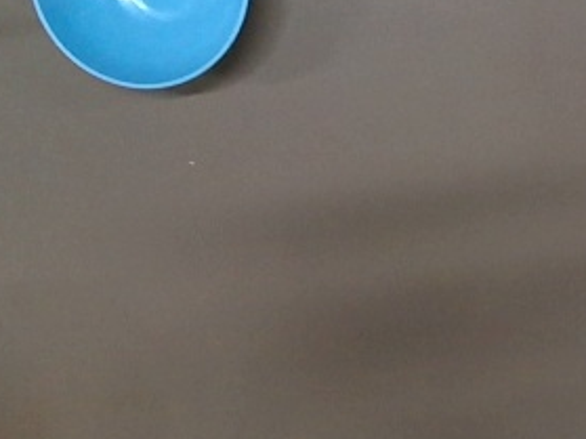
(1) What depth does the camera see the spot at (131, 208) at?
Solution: 60.6 cm
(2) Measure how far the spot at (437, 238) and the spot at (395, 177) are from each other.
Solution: 5.3 cm
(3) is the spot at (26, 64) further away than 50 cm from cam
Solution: yes
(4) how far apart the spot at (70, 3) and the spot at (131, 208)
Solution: 14.5 cm
